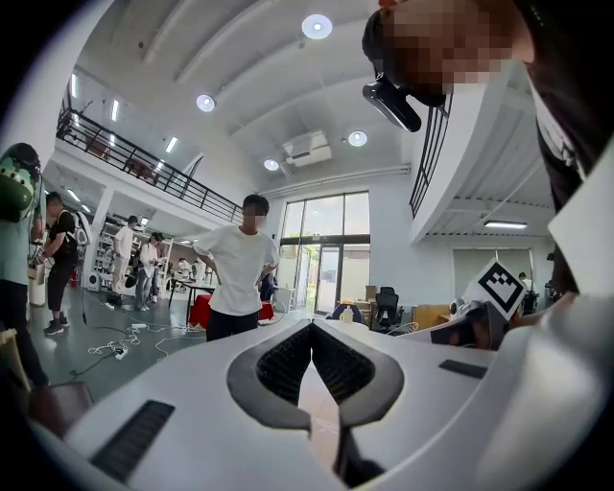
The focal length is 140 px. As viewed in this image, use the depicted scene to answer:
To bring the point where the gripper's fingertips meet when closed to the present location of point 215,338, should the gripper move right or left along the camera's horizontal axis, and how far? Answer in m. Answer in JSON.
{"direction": "left", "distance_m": 0.686}

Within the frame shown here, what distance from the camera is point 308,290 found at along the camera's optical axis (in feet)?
16.932

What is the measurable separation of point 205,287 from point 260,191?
520.8 centimetres

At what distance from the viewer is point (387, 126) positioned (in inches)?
136.57

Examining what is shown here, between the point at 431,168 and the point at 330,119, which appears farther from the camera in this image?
the point at 330,119

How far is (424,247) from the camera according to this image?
3512 millimetres

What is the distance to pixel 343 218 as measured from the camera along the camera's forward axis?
5045 mm

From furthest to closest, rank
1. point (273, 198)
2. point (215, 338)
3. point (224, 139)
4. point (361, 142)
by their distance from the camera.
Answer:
1. point (273, 198)
2. point (224, 139)
3. point (361, 142)
4. point (215, 338)

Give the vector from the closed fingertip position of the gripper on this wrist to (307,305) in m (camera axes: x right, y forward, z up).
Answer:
(-0.101, 4.953, -2.025)

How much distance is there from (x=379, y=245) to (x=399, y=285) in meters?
1.281

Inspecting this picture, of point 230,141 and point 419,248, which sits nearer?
point 419,248

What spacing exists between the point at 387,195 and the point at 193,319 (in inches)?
220.12

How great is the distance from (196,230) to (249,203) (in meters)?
5.154

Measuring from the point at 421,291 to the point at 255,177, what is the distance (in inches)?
294.78

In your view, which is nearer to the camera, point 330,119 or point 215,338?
point 215,338

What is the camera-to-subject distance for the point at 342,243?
15.824 feet

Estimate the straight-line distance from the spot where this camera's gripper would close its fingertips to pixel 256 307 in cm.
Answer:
106.1

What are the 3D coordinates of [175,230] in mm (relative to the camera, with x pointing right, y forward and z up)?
(-5534, 4698, 721)

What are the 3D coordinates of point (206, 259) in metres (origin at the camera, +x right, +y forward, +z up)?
(-0.766, 0.948, -0.084)

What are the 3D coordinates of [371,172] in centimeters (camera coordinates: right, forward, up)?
(205.1, 431.6, 253.6)

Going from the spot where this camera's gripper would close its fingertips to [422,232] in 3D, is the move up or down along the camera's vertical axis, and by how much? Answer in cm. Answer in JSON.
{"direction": "up", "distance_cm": 40.0}

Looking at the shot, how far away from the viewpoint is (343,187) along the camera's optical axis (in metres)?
5.062

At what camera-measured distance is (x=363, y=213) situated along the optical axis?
188.42 inches

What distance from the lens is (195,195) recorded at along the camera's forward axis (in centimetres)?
374.1

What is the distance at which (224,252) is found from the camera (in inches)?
37.07

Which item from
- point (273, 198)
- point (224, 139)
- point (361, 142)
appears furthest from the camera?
point (273, 198)

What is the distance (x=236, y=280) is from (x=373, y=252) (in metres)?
4.038
